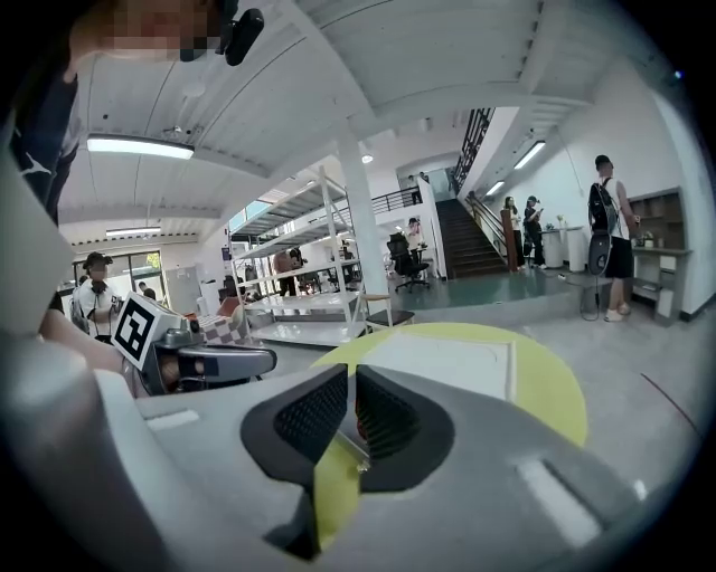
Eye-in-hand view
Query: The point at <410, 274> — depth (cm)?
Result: About 299.6 centimetres
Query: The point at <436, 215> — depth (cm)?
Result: About 313.1 centimetres
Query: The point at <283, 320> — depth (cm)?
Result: About 294.0 centimetres
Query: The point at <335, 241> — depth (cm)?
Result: About 155.0 centimetres
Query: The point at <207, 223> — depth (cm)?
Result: About 339.1 centimetres
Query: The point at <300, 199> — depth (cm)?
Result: About 175.3 centimetres
